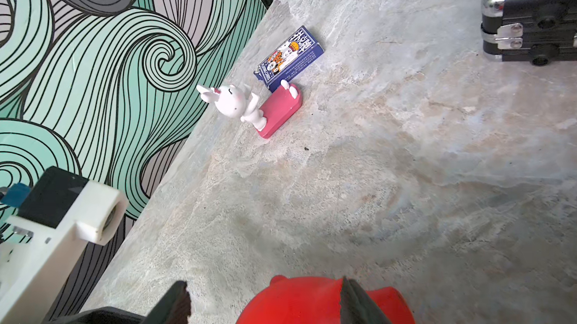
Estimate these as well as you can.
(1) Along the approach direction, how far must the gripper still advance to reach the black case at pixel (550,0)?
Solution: around 12.1 cm
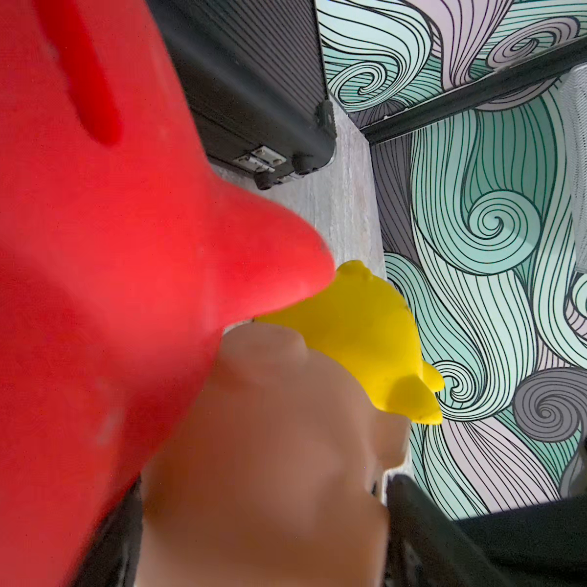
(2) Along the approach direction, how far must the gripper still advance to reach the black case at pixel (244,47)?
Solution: around 12.6 cm
